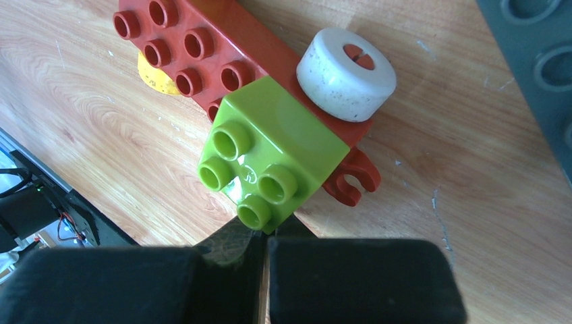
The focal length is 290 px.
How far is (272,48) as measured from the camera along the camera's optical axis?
9.0 centimetres

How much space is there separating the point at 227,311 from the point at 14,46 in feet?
1.06

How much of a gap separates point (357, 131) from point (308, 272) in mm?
58

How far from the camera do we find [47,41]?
210 millimetres

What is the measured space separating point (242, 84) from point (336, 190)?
4.6 centimetres

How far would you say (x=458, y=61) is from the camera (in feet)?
0.26

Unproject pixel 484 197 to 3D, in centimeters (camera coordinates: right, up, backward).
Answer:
(6.6, -1.2, -9.4)

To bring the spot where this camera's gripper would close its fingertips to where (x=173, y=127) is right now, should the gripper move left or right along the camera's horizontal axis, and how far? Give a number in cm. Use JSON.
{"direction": "left", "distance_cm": 6.0}

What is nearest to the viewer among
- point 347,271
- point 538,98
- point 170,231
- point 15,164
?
point 347,271

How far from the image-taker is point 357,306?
0.096 ft

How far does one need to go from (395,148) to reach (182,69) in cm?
8.0

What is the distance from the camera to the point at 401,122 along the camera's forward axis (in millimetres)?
97

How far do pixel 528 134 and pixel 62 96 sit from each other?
0.31m

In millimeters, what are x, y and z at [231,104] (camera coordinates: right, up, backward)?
(-12, 13, -69)

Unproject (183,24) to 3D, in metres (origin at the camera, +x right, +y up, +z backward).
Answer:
(-0.031, 0.042, -0.090)

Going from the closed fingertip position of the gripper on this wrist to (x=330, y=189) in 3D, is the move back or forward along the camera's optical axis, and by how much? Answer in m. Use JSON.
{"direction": "back", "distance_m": 0.051}

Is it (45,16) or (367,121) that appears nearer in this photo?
(367,121)

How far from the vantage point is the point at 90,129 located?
0.25 meters

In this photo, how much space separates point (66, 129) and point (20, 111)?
0.11 metres

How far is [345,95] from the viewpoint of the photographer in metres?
0.07

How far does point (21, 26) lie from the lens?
22.1 centimetres

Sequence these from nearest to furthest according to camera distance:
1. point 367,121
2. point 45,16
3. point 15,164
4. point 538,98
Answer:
point 538,98 < point 367,121 < point 45,16 < point 15,164

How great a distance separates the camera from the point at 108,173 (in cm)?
27.8

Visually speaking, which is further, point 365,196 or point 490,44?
point 365,196

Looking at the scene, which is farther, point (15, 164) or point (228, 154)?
point (15, 164)

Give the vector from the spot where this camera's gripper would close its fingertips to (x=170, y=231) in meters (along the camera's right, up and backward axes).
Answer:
(-0.095, -0.046, -0.112)

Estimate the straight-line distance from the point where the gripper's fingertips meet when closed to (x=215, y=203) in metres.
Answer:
0.06
